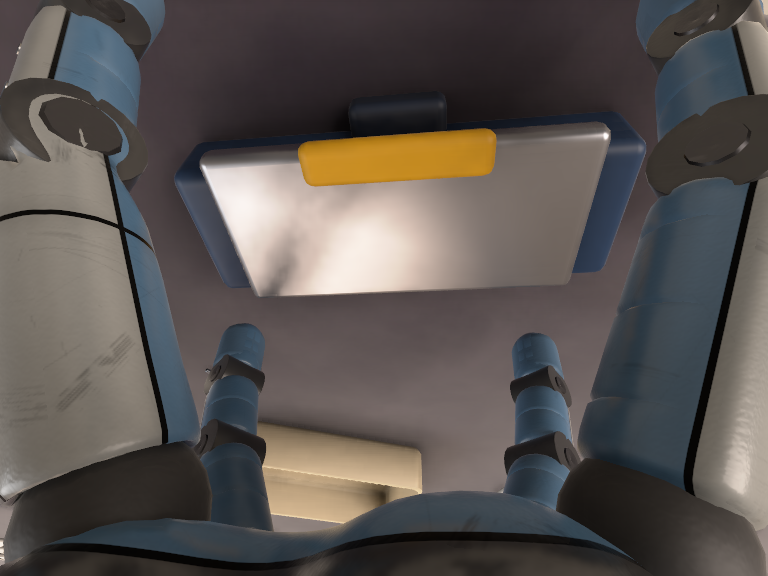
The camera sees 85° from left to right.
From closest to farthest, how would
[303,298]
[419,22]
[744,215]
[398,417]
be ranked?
[744,215], [419,22], [303,298], [398,417]

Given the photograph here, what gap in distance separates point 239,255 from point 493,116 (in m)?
0.094

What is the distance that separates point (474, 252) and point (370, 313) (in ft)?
0.272

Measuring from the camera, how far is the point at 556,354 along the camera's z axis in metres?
0.168

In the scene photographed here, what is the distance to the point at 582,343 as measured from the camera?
0.215 m

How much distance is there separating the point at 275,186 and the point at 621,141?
97 mm

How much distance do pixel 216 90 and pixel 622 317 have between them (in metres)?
0.132

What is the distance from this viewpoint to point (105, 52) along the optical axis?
2.72 inches

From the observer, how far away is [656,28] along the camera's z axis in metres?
0.081

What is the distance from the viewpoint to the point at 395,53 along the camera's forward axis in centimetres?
12.4

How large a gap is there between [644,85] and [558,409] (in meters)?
0.105

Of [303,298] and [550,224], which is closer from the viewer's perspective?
[550,224]

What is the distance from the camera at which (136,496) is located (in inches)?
1.66

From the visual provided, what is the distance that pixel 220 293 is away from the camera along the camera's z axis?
7.77 inches

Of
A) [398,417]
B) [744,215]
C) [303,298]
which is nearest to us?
[744,215]

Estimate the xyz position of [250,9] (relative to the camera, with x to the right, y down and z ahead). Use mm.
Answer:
(-37, -77, 117)

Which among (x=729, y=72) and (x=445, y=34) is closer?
(x=729, y=72)

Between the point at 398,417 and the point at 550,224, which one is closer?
the point at 550,224

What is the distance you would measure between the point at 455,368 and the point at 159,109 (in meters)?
0.180

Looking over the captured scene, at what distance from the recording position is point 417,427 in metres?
0.282

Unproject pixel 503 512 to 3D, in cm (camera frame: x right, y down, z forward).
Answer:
(0.9, 1.8, 3.3)

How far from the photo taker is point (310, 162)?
0.106 metres

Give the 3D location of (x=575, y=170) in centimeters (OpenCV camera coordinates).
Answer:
(5.1, -3.1, 11.2)
